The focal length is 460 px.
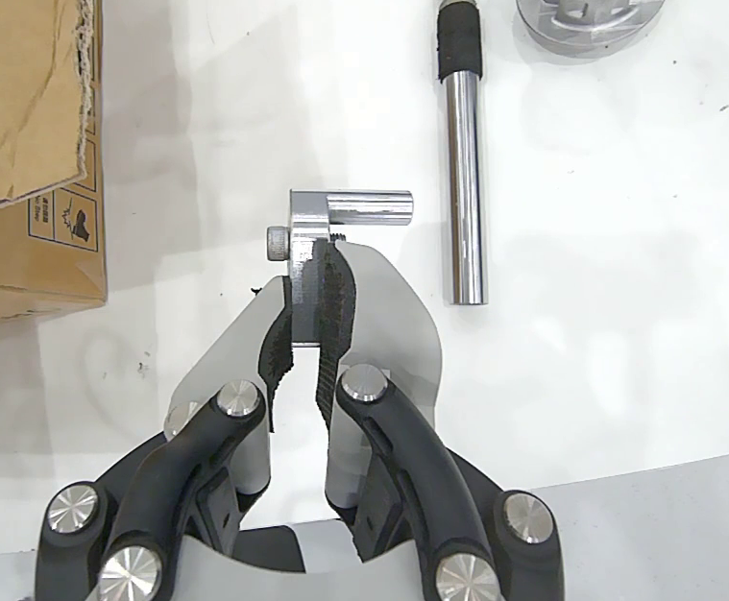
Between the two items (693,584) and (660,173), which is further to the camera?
(693,584)

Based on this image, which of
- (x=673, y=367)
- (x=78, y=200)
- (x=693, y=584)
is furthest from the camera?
(x=693, y=584)

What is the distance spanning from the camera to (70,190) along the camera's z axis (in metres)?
0.246

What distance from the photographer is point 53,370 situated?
276 millimetres

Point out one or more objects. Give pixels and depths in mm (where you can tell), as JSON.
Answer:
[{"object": "small metal block", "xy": [346, 213]}, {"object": "steel rod", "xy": [458, 61], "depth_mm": 196}]

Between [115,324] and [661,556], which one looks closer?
[115,324]

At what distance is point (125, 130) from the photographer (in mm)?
272

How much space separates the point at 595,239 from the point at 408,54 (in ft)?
0.407

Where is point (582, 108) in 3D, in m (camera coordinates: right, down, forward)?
(0.092, -0.081, 0.195)

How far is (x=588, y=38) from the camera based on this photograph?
184mm

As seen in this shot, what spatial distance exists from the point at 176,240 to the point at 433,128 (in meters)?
0.155

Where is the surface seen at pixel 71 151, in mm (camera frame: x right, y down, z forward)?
(-80, -40, 115)

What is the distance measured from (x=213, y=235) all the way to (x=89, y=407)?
130 mm

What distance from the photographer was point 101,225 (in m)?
0.270

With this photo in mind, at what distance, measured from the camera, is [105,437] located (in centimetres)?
26.2

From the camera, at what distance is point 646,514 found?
0.746 m

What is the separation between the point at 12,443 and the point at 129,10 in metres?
0.297

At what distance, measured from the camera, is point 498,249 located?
20.2 cm
